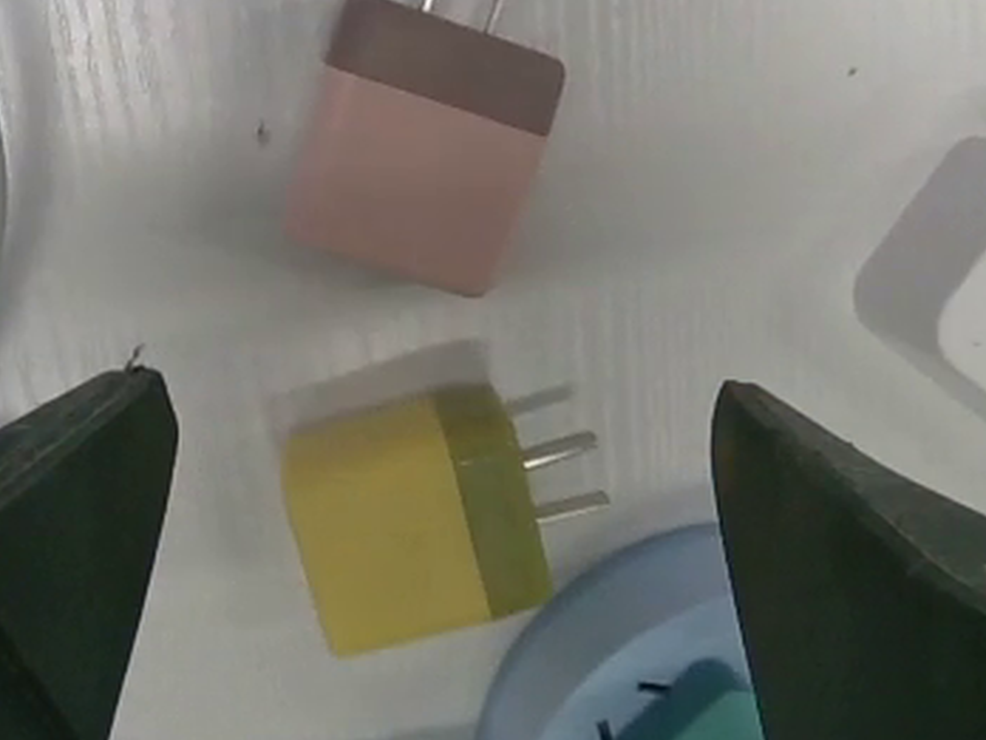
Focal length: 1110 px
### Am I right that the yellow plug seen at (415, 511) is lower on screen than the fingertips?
Yes

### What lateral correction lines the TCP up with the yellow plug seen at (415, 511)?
Left 0.006 m

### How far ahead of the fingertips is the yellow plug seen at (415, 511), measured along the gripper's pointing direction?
0.013 m

